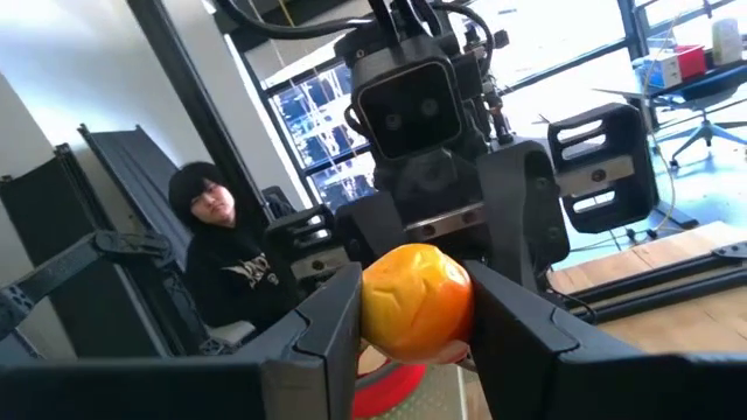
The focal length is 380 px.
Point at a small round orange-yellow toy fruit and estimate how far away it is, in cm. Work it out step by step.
Position in the image: (416, 293)
Endpoints: (417, 244), (417, 362)
Size in the image = 362 - 244 = 118 px
Actual size ~ 2.8 cm
Distance from the camera = focal length * actual size / size in the image = 380 * 2.8 / 118 = 9.0 cm
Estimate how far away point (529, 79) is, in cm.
329.4
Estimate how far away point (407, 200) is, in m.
0.191
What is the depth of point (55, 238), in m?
2.374
